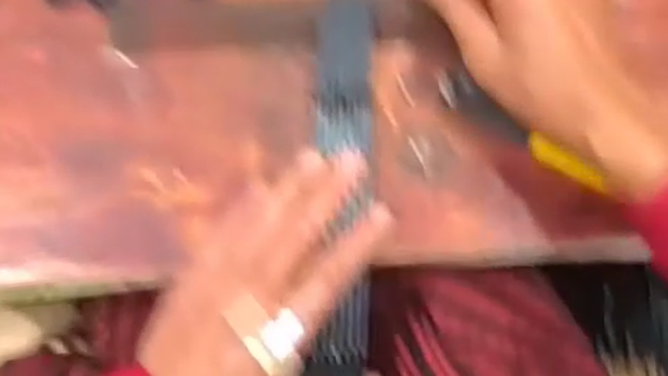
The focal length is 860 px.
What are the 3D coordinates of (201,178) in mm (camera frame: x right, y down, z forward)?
(-74, -5, 480)

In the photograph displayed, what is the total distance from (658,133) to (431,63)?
14.4 cm

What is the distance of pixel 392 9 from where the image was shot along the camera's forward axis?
490 millimetres

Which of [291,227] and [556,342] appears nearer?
[291,227]

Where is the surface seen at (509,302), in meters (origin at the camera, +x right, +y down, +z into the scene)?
(0.125, 0.082, 0.607)

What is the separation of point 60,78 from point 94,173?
5.9cm

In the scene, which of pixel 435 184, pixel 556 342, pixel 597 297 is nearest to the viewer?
pixel 435 184

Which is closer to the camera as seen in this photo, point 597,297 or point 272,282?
point 272,282

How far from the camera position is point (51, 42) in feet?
1.61

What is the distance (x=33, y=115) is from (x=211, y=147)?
0.338 feet

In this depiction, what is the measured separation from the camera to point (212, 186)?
0.48m

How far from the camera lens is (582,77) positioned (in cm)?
40.2

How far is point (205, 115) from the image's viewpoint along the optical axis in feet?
1.56

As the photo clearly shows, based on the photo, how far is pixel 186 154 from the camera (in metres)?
0.48

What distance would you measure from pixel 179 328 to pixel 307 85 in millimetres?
154

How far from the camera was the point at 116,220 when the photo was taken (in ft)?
1.58

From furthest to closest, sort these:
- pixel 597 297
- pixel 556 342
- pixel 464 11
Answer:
pixel 597 297
pixel 556 342
pixel 464 11

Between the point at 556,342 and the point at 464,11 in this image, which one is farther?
the point at 556,342

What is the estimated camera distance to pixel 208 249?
0.46 meters

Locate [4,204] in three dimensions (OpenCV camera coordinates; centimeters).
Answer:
(-18.3, 0.9, 47.7)

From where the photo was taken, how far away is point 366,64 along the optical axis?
47.8cm

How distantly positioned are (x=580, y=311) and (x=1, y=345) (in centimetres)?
72.9

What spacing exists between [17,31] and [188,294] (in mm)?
184
